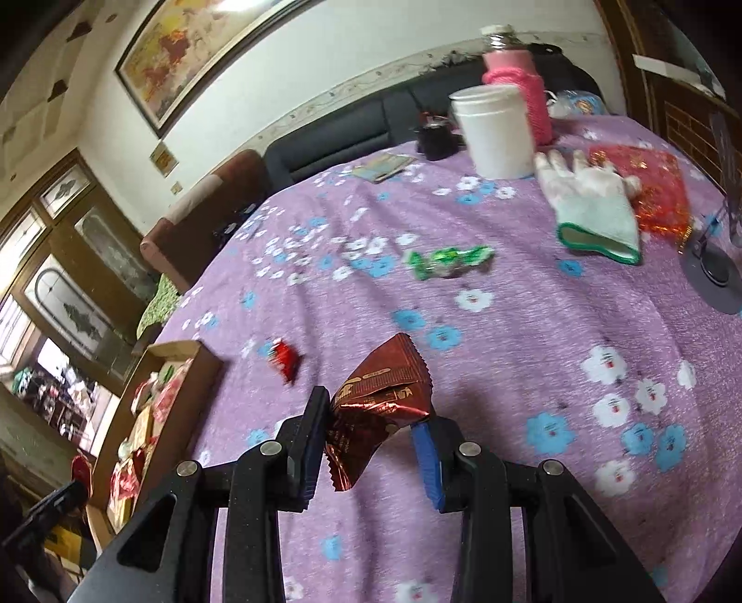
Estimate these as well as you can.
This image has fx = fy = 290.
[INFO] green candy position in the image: (448, 262)
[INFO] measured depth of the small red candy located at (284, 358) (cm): 22.2
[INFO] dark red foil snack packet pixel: (385, 394)
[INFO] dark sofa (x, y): (343, 135)
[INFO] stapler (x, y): Not visible
